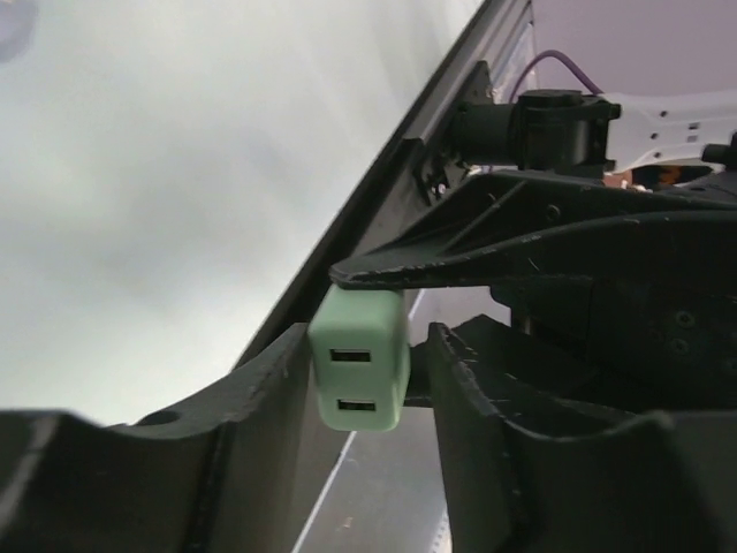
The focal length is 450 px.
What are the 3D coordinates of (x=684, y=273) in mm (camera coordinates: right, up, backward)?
(87, 2, -124)

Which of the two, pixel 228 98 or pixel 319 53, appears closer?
pixel 228 98

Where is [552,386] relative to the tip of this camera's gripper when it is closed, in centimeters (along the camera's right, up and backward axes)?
(6.8, -2.2, -1.7)

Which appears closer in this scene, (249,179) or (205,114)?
(205,114)

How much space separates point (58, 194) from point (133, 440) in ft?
0.601

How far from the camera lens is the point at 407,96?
40.5 centimetres

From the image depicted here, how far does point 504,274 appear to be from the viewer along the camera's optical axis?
145mm

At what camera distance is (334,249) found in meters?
0.351

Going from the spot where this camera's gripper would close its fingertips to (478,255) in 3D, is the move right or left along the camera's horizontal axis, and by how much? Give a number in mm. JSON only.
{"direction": "right", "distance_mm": 36}

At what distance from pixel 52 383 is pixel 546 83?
76.6 centimetres

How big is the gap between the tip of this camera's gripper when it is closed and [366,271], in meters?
0.021

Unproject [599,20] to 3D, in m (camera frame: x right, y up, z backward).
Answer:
(0.318, 0.365, -0.625)

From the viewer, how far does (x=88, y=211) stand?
0.636 feet

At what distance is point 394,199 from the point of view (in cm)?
40.7

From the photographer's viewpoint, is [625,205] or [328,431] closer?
[625,205]

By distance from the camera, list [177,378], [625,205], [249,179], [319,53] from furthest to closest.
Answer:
[319,53] > [249,179] > [177,378] > [625,205]

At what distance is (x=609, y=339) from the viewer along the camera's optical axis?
0.172 metres

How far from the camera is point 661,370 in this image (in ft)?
0.518

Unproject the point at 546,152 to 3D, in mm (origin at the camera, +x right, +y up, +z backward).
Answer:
(164, 120, -421)

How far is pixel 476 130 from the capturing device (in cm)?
45.6

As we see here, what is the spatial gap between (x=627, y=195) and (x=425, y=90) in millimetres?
335

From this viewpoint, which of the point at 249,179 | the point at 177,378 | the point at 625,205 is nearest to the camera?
the point at 625,205

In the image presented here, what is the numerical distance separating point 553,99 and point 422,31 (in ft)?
0.443

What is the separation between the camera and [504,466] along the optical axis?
2.49 inches

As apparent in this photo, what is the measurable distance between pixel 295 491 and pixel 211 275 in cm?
18.9

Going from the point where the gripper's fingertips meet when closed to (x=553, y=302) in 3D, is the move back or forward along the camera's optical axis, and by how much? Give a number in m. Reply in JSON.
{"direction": "forward", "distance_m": 0.039}

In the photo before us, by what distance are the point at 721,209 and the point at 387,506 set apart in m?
0.460
